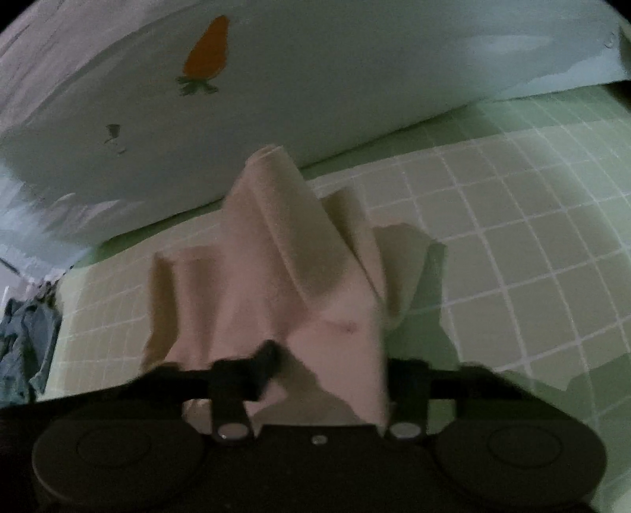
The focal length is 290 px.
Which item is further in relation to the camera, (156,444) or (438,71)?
(438,71)

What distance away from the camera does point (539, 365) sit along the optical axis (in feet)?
0.418

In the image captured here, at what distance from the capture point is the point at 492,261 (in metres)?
0.171

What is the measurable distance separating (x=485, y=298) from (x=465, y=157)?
140mm

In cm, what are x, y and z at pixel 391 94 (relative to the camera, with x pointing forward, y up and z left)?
(22.4, 16.4, -6.4)

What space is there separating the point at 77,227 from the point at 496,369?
1.953 ft

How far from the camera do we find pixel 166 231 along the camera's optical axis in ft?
1.181

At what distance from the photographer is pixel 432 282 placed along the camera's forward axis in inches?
7.13

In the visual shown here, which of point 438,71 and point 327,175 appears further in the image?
point 327,175

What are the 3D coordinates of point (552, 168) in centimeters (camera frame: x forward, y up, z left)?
(18.3, 9.3, -20.2)

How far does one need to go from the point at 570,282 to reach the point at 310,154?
0.870 feet

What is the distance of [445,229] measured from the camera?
0.198m

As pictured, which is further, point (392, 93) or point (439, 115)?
point (439, 115)

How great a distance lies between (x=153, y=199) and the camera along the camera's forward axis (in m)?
0.338

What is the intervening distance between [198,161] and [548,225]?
0.336 meters

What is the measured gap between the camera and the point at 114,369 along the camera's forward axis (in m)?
0.264

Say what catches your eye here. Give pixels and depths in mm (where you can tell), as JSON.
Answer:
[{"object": "pink cloth", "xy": [268, 276]}, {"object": "quilt", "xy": [315, 79], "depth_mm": 203}, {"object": "blue garment", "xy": [23, 347]}]

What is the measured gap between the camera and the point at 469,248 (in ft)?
0.600
